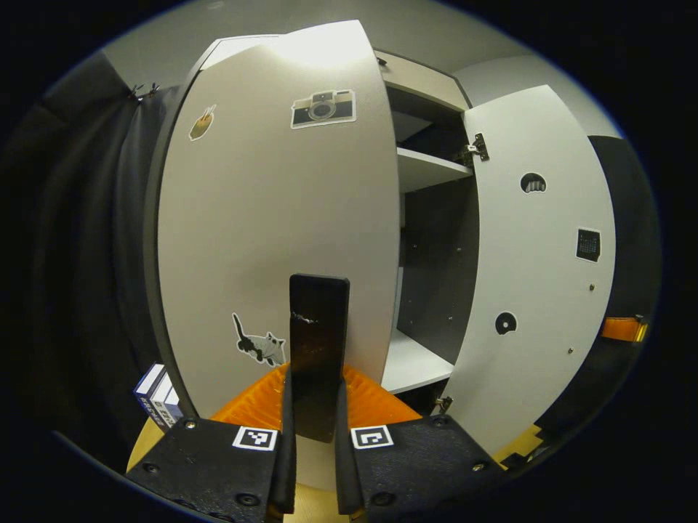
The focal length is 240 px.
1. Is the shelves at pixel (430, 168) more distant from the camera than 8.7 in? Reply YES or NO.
YES
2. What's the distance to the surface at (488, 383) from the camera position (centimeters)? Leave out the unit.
30.4
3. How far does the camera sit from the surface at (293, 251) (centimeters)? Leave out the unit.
17.3
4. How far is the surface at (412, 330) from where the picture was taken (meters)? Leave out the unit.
0.583
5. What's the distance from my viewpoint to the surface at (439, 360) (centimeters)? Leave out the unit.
46.2
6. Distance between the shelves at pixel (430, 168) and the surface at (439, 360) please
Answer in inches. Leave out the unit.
17.9
